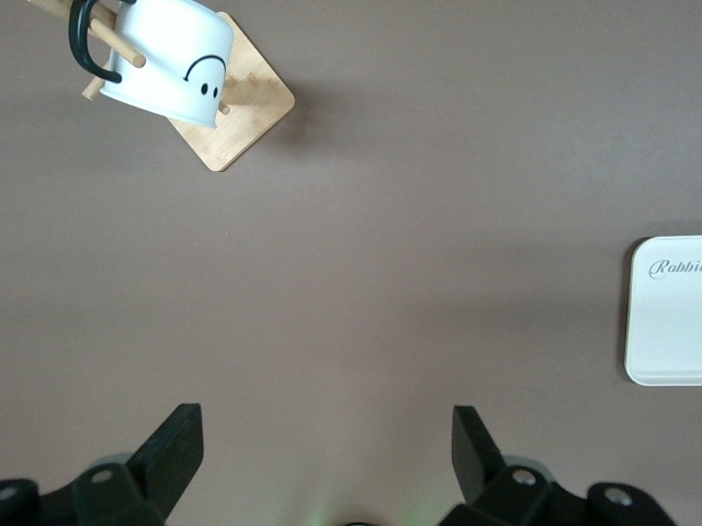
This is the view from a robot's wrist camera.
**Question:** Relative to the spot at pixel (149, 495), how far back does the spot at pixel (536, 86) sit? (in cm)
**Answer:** 45.7 cm

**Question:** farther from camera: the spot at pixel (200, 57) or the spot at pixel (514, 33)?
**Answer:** the spot at pixel (514, 33)

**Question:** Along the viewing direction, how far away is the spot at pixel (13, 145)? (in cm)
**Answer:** 64.3 cm

